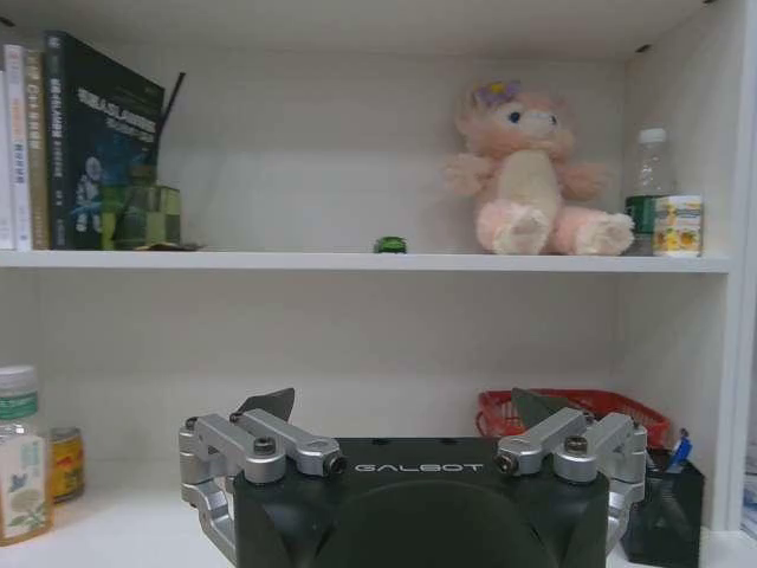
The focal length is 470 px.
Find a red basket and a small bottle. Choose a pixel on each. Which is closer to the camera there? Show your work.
Red basket: pixel (498, 419), depth ≈ 65.7 cm
Small bottle: pixel (25, 450), depth ≈ 54.3 cm
Compare the depths: 54.3 < 65.7
Closer to the camera: small bottle
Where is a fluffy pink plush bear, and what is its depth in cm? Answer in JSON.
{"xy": [516, 168], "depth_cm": 66.2}
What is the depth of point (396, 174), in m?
0.762
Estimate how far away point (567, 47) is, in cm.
71.6
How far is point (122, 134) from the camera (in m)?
0.648
